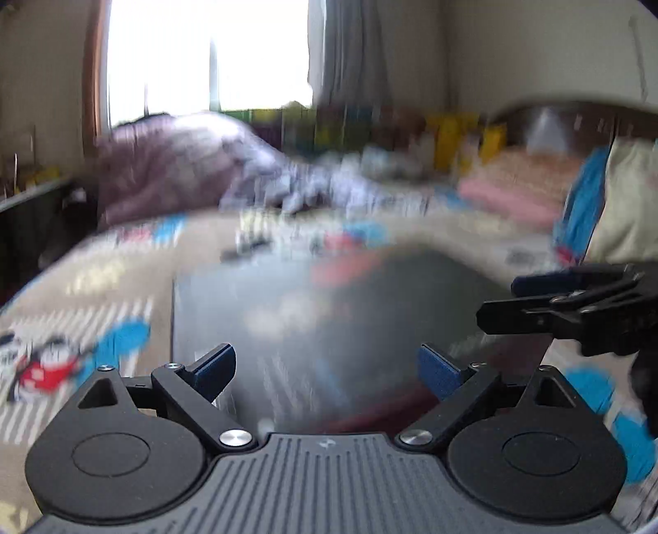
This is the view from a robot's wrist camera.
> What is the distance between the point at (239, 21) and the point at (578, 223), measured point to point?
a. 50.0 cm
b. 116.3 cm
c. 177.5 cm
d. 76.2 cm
c
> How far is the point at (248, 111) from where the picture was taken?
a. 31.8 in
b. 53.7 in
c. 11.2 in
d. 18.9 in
b
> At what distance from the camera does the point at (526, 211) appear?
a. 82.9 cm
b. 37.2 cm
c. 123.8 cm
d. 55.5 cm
a
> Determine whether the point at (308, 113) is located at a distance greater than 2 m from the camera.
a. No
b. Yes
a
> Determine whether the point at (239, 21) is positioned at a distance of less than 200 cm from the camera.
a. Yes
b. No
a
